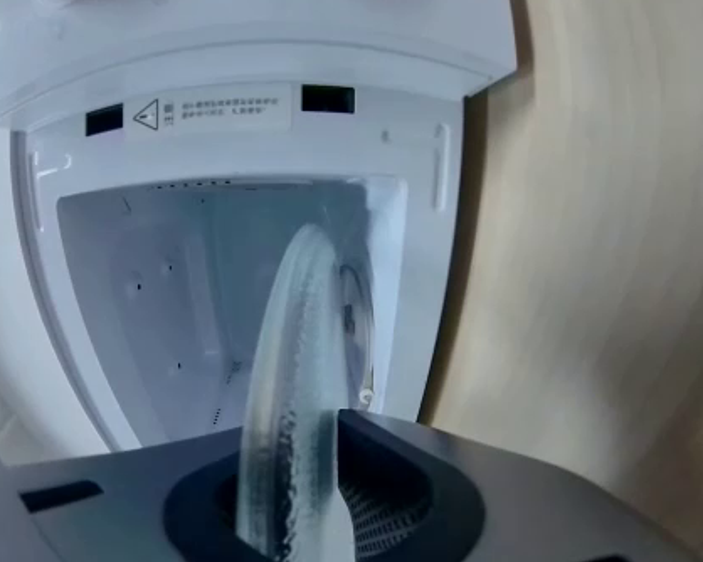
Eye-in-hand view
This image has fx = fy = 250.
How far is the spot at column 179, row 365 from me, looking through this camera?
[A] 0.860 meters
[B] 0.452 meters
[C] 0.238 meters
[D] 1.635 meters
C
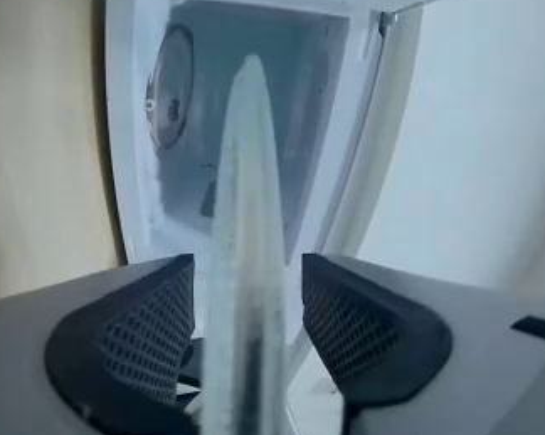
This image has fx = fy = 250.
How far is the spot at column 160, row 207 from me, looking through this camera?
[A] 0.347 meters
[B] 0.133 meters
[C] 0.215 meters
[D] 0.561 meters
A
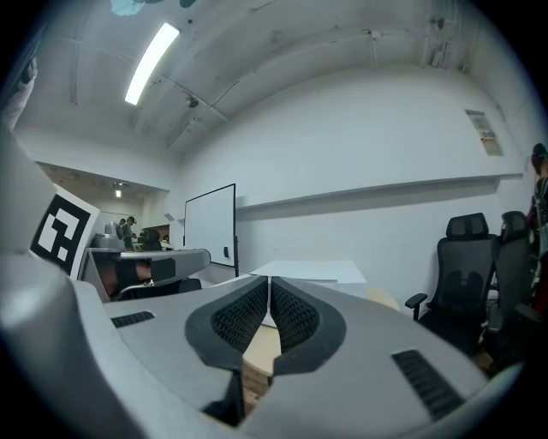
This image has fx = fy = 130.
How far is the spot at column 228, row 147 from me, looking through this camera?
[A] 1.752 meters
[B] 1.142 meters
A
